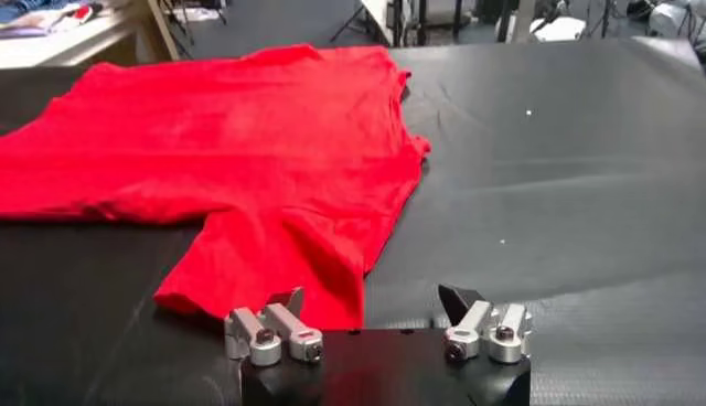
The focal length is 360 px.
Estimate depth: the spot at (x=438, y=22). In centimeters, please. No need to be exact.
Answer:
324
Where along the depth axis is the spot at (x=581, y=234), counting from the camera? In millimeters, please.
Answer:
284
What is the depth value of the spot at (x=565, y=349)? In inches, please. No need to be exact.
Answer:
9
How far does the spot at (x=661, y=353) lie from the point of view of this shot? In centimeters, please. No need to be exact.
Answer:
21
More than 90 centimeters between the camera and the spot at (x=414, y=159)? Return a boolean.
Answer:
False
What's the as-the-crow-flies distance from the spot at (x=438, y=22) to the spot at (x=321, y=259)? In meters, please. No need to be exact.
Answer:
3.53
